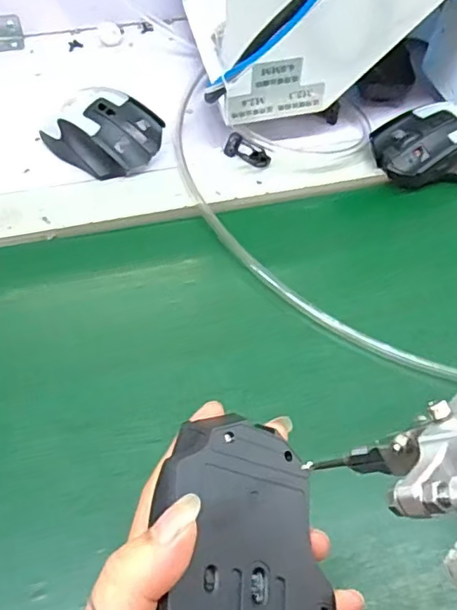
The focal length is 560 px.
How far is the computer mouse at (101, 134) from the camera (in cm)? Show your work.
Endpoints: (64, 104), (147, 166)
Real size ≈ 8.8 cm
Size in pixels = √((147 - 64)² + (166 - 104)²) = 104 px
Distance = focal length × real size / size in pixels = 560 × 8.8 / 104 = 47.4 cm
